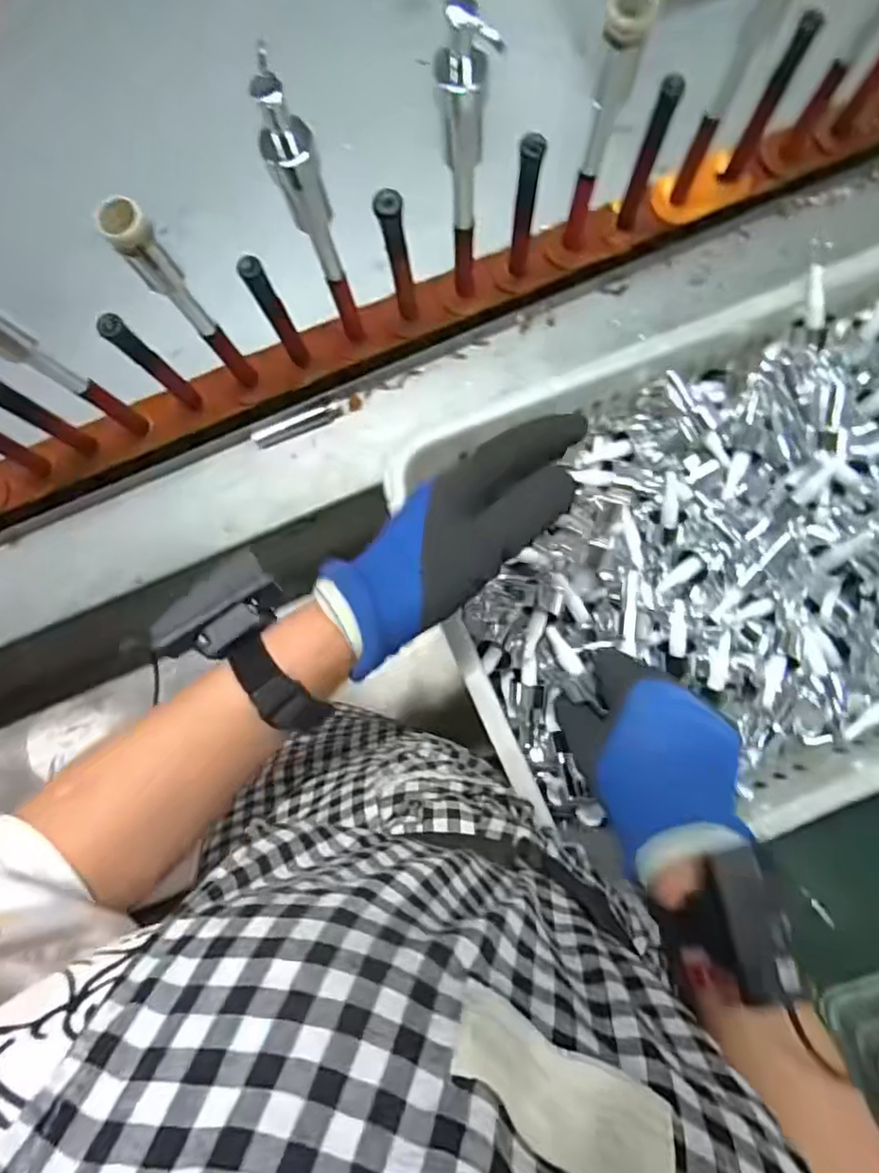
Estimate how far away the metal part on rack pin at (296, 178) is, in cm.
39.1
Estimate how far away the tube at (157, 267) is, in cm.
40.8
